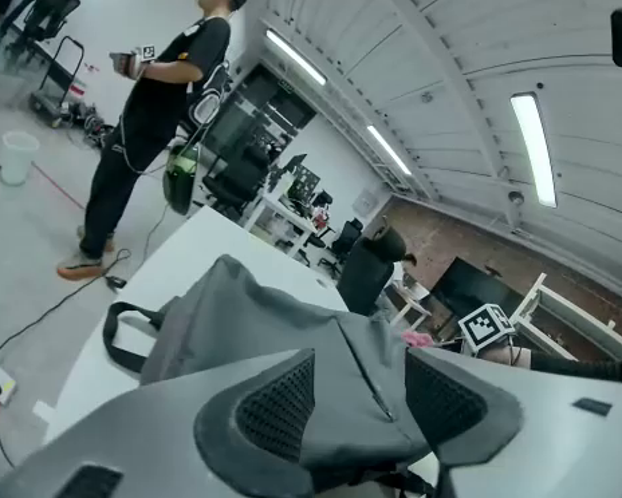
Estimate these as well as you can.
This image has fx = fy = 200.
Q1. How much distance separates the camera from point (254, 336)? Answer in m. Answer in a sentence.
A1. Its depth is about 0.25 metres.

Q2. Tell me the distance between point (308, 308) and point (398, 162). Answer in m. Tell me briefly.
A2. About 3.88 metres, straight-line.

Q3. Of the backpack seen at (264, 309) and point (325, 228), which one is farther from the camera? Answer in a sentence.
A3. It's point (325, 228).

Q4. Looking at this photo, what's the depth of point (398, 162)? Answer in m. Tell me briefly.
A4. Estimated at 3.41 metres.

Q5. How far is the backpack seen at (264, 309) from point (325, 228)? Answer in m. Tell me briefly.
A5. roughly 3.31 metres

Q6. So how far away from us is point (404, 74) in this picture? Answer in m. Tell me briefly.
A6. Roughly 1.88 metres.

